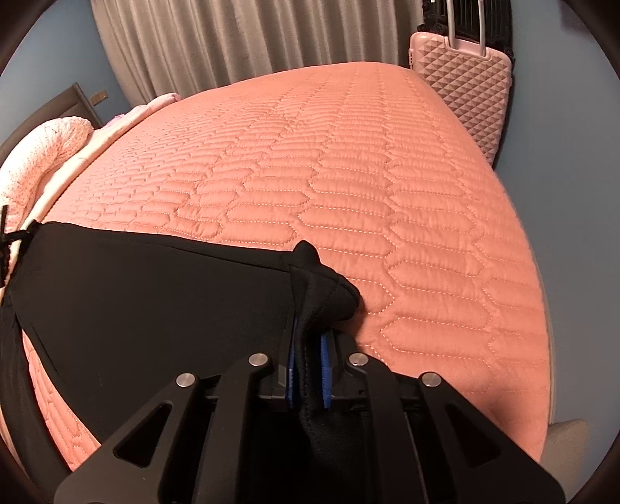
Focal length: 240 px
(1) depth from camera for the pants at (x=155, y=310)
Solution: 14.5cm
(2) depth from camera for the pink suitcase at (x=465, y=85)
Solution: 60.8cm
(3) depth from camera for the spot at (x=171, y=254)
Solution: 17.6cm
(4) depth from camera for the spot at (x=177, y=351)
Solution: 12.4cm
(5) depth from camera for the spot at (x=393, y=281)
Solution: 14.9cm
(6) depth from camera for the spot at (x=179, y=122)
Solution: 51.5cm
